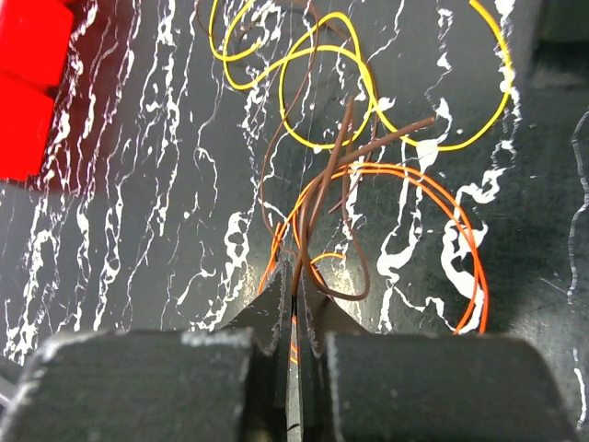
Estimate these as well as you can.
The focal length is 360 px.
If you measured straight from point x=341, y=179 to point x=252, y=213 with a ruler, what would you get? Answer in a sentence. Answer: The vector from point x=341, y=179 to point x=252, y=213 has a length of 7.9 cm.
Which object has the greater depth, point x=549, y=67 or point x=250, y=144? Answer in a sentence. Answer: In this photo, of point x=549, y=67 and point x=250, y=144, the more distant one is point x=250, y=144.
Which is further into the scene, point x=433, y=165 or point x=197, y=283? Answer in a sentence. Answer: Of point x=433, y=165 and point x=197, y=283, the one with the larger depth is point x=197, y=283.
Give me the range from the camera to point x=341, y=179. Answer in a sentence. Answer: As far as I can tell, point x=341, y=179 is 25.9 cm from the camera.
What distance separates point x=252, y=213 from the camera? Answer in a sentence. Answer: Relative to the camera, point x=252, y=213 sits at a depth of 29.2 cm.
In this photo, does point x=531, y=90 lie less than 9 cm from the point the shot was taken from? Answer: No.
